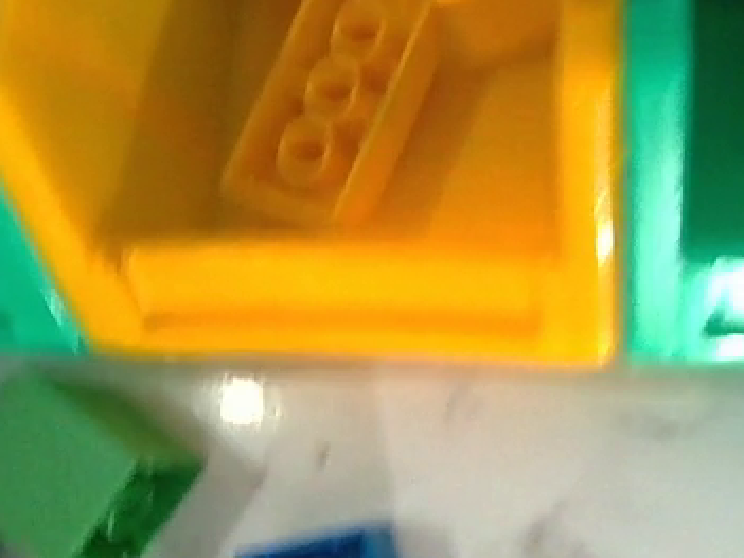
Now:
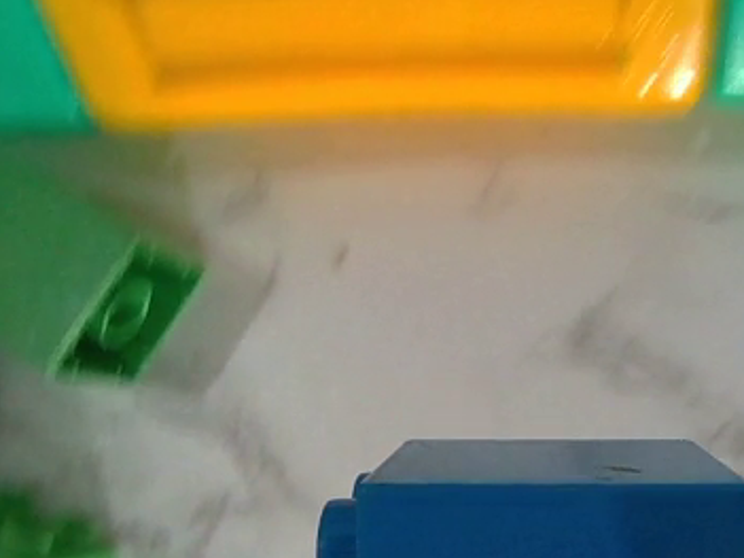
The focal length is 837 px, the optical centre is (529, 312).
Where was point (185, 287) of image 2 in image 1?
[186, 481]
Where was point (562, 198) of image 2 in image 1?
[517, 411]
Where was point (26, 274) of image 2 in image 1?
[42, 489]
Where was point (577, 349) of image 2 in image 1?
[528, 554]
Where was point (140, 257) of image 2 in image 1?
[141, 471]
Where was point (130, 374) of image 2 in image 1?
[135, 555]
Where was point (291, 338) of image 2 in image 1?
[274, 530]
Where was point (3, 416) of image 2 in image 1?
out of view
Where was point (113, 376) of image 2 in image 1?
out of view
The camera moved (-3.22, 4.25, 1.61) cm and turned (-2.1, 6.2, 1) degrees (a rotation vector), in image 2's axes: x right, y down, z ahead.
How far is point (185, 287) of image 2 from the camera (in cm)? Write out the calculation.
Match in image 1: (186, 481)
Lens distortion: small
Corrected for the turn = (186, 481) rotated by (2.1, -6.2, -1) degrees = (81, 464)
Shift in y = 464 - 287 = 177 px
Pixels from centre = 464 - 312 = 152 px
Depth = (focal length * move down - pixels from centre * move ahead) / shift = (837 * 4.25 - 152 * 1.61) / 177 = (3557.25 - 244.72) / 177 = 3312.53 / 177 = 18.7 cm
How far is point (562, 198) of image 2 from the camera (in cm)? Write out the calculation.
Match in image 1: (517, 411)
Lens distortion: small
Corrected for the turn = (517, 411) rotated by (2.1, -6.2, -1) degrees = (428, 382)
Shift in y = 382 - 198 = 184 px
Pixels from centre = 382 - 312 = 70 px
Depth = (focal length * move down - pixels from centre * move ahead) / shift = (837 * 4.25 - 70 * 1.61) / 184 = (3557.25 - 112.7) / 184 = 3444.55 / 184 = 18.7 cm
